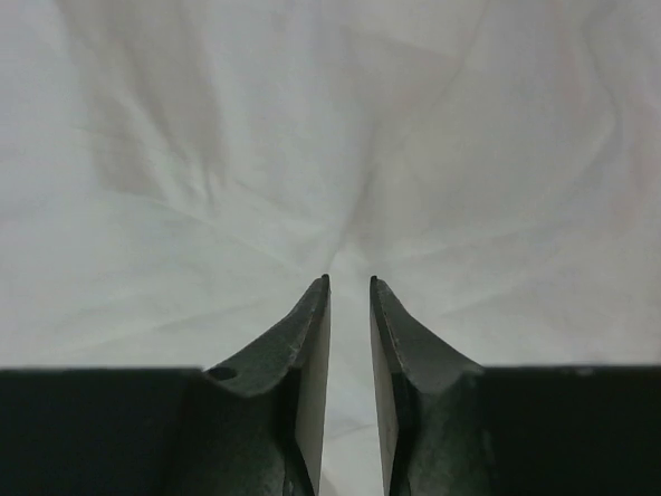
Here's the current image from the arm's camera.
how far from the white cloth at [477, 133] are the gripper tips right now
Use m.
0.086 m
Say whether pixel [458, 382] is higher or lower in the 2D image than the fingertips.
lower
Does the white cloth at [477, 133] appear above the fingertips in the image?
yes
